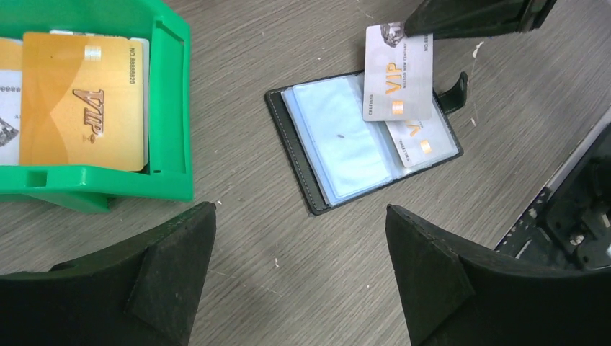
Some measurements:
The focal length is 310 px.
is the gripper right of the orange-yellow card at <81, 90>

yes

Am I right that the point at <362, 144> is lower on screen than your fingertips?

no

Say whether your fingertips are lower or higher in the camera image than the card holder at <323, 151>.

lower

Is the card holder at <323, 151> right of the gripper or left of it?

right

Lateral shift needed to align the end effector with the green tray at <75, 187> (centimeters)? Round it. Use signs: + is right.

-9

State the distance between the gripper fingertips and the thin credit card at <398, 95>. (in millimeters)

155

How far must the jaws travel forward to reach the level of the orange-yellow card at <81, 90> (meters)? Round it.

0.07

